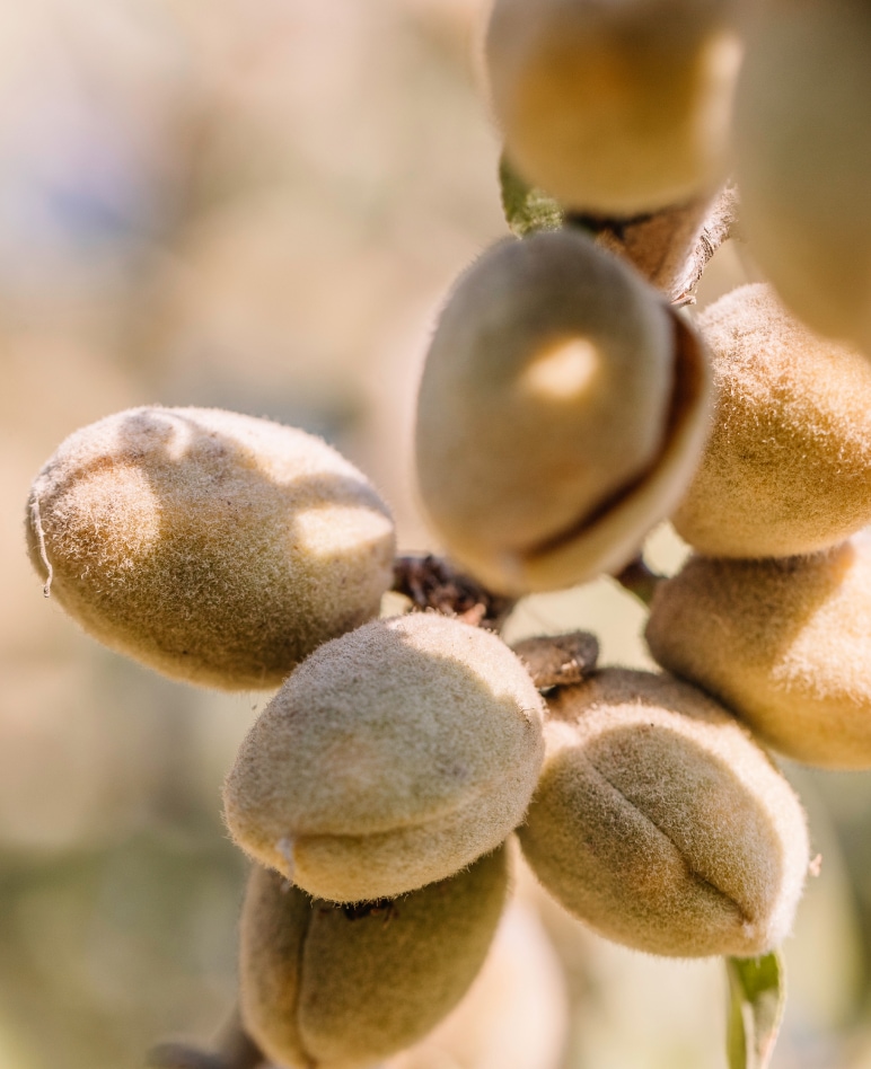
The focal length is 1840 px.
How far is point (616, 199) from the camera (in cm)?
14.1
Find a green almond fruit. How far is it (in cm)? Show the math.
Location: (210, 542)
Endpoints: (27, 509), (389, 576)
Size in the image = √((389 - 27)² + (576 - 509)²) = 368 px
Real size ≈ 3.7 cm
Distance = focal length × real size / size in the image = 1840 × 3.7 / 368 = 18.5 cm
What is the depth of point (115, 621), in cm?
18.3
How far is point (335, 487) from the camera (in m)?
0.195
